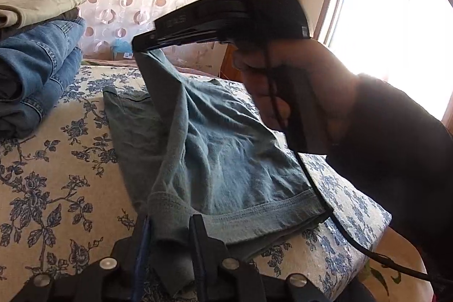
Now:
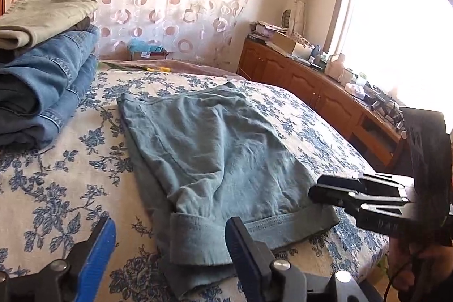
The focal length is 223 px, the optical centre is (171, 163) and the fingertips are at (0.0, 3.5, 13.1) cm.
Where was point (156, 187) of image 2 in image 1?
[142, 179]
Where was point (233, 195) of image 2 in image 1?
[224, 184]
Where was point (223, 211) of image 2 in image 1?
[215, 200]
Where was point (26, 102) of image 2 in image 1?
[9, 86]
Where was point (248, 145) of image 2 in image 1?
[237, 138]
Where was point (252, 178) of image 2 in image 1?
[242, 169]
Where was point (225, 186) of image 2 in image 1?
[215, 175]
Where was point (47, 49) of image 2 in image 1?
[34, 35]
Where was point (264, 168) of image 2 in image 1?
[254, 160]
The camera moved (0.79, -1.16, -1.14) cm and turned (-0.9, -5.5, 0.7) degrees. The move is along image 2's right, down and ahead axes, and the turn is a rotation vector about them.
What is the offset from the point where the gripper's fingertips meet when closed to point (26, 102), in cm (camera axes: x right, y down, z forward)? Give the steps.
In image 1: (9, 86)
Lens distortion: too large to triangulate
Depth by eye: about 18.1 cm
Right of the camera: about -14.4 cm
Down from the camera: about -6.1 cm
From the fingertips = (right, down, depth) - fingertips = (-14.4, -6.1, 18.1) - (0.0, 3.5, 13.1) = (-14.4, -9.6, 5.0) cm
If I closed now, would that point be between the fingertips? no
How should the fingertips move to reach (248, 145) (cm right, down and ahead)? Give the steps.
In image 1: (237, 138)
Lens distortion: too large to triangulate
Depth by eye: about 25.2 cm
Right of the camera: about 9.1 cm
Down from the camera: about -2.2 cm
From the fingertips = (right, down, depth) - fingertips = (9.1, -2.2, 25.2) - (0.0, 3.5, 13.1) = (9.1, -5.7, 12.1) cm
If I closed now, would that point be between the fingertips? no
